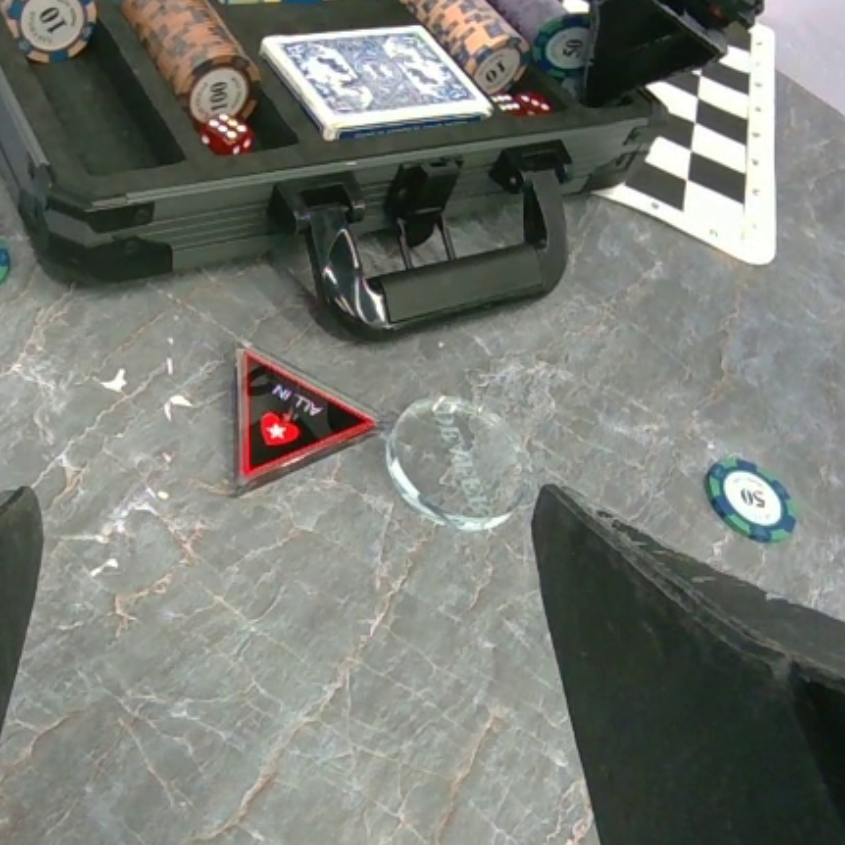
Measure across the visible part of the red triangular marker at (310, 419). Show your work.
Physical size ≈ 5.4 cm
Edges: (238, 419), (375, 419)
Size in pixels = 375 − 238 = 137 px
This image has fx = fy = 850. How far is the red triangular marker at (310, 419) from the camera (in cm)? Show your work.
Depth = focal length × physical size / size in pixels = 850 × 5.4 / 137 = 33.5 cm
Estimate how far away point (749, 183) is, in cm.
52.8
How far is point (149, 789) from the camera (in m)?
0.240
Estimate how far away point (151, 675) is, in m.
0.259
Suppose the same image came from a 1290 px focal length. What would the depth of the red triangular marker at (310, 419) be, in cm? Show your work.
Depth = focal length × physical size / size in pixels = 1290 × 5.4 / 137 = 50.8 cm
